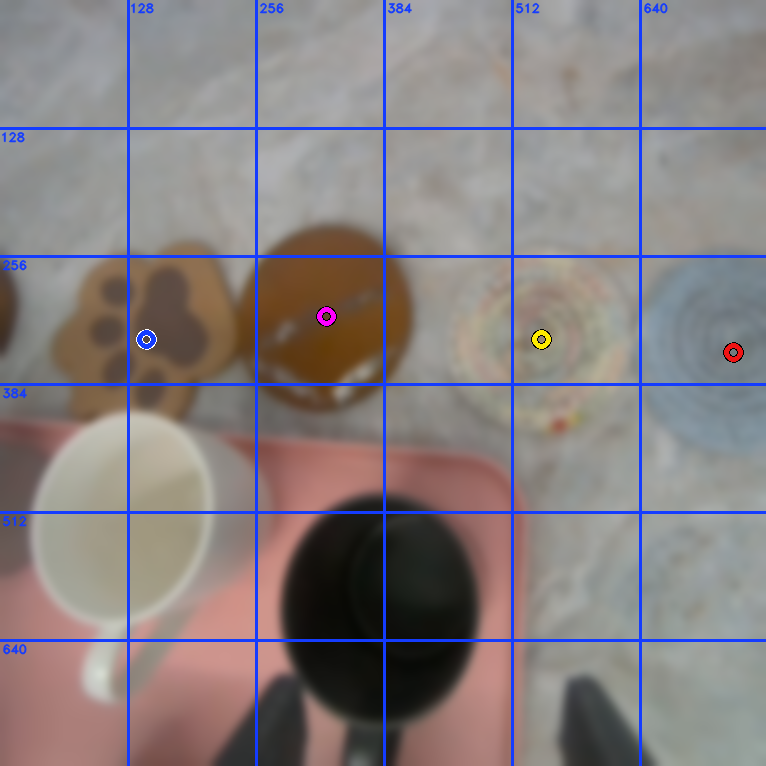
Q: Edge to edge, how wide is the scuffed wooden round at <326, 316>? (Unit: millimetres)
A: About 113mm across.
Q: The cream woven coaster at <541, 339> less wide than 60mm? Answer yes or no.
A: no
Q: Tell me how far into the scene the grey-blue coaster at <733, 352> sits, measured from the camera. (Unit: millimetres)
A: 330mm or so.
